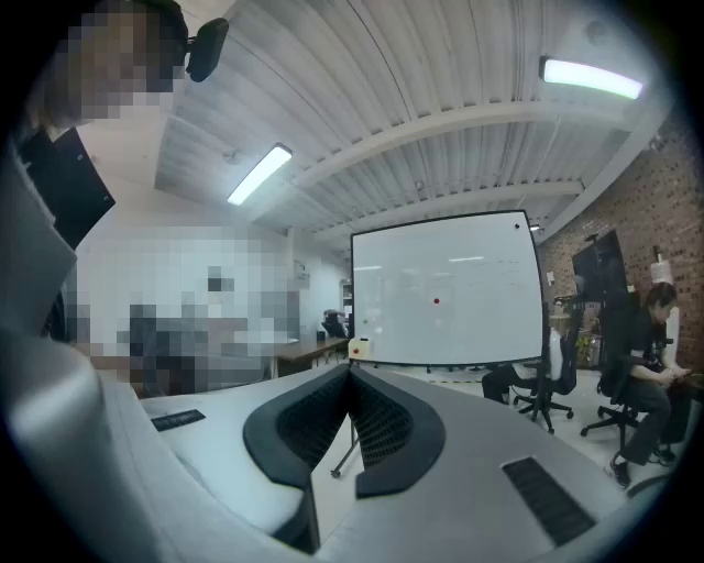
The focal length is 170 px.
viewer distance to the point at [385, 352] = 1.079 meters.
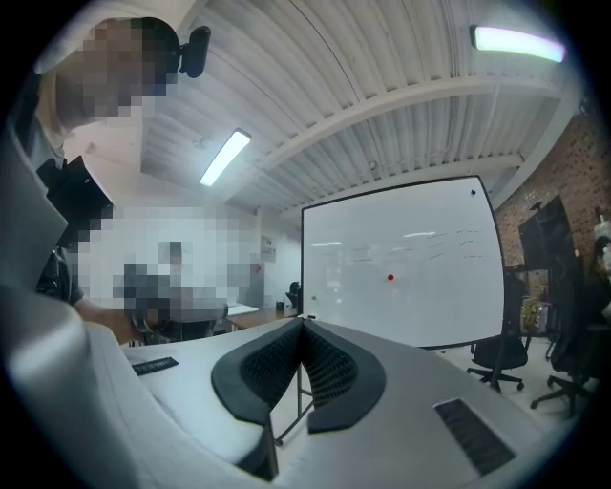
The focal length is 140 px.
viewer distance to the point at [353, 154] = 2.176 meters.
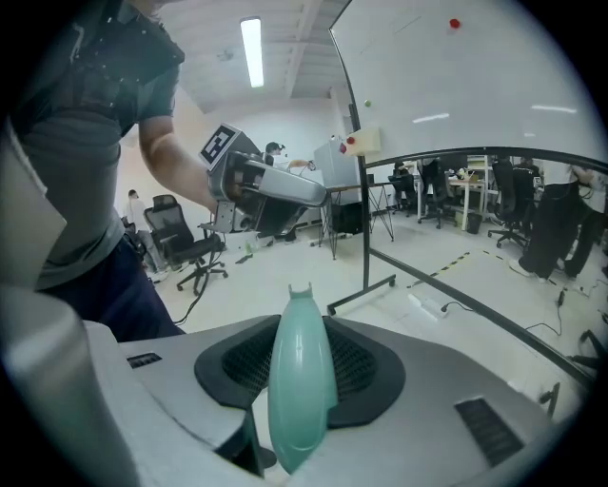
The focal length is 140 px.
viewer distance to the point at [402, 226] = 2.359 meters.
